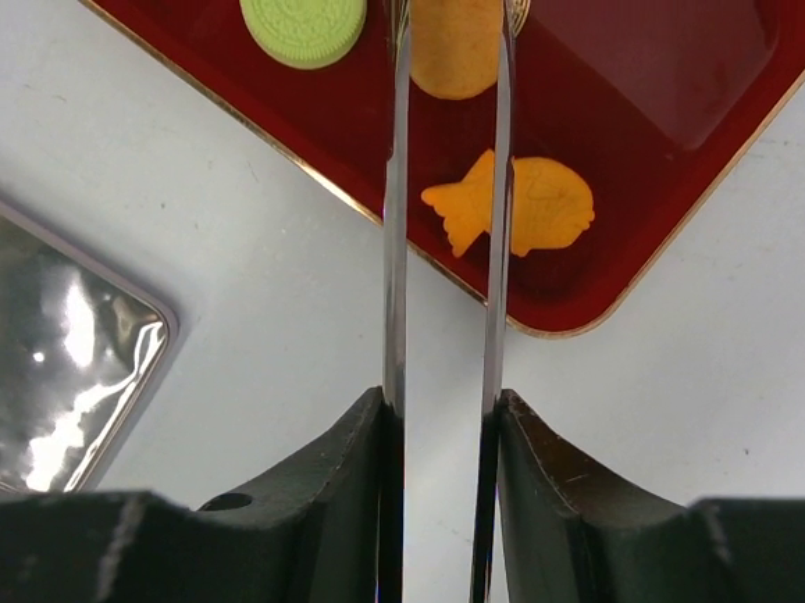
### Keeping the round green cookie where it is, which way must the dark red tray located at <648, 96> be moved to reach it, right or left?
Left

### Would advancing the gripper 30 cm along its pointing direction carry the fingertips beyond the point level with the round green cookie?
Yes

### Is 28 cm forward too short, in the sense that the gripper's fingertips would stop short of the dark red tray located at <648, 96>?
No

